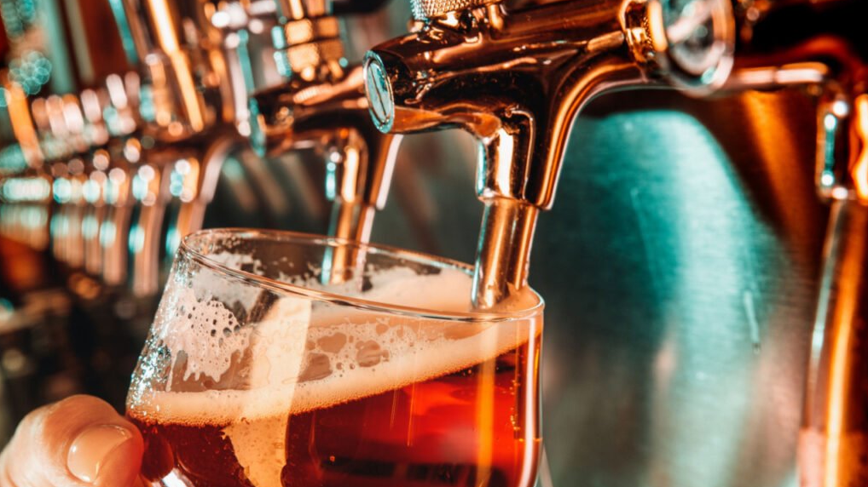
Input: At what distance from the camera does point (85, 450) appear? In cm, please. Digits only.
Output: 40.5
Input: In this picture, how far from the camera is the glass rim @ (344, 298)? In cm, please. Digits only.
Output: 33.9
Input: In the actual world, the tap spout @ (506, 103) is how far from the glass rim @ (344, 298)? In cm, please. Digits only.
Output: 5.9
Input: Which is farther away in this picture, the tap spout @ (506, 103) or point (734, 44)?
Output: tap spout @ (506, 103)
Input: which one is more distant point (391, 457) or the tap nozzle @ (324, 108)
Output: tap nozzle @ (324, 108)
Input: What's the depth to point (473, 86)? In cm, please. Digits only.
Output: 34.6
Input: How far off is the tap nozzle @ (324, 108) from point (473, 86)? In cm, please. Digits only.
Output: 9.7
